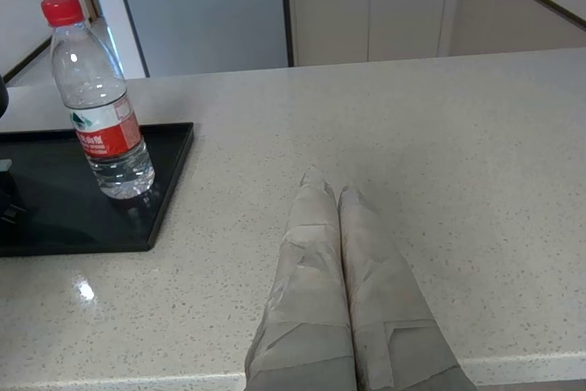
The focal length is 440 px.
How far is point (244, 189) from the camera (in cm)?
48.4
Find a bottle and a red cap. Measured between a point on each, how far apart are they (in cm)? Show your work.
Bottle: pixel (88, 74), depth ≈ 40.8 cm
Red cap: pixel (61, 5), depth ≈ 38.1 cm
Difference across the image ≈ 5.3 cm
Depth difference = 40.8 - 38.1 = 2.7 cm
Total distance = sqrt(difference across the image^2 + depth difference^2) = sqrt(5.3^2 + 2.7^2) = 5.9 cm
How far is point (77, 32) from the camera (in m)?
0.392
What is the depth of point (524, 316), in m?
0.341
